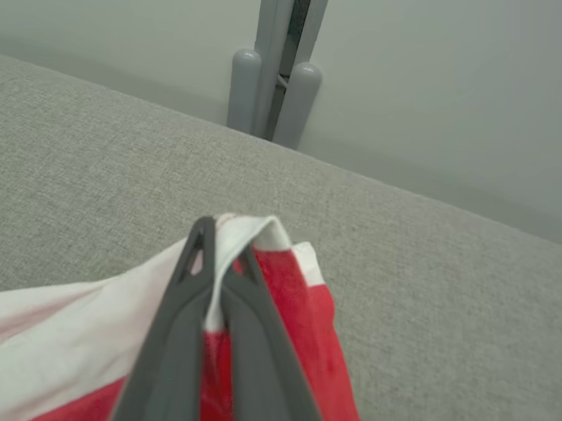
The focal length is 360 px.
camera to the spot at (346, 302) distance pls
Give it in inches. About 7.1 in.
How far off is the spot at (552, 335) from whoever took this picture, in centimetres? The camera is 19.8 cm from the spot at (552, 335).
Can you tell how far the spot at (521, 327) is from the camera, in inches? The depth is 7.7 in.
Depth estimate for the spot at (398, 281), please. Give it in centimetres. It's roughly 19.3 cm from the lens.
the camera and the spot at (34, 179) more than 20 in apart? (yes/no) No.
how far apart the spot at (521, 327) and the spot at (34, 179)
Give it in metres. It's about 0.259 m.
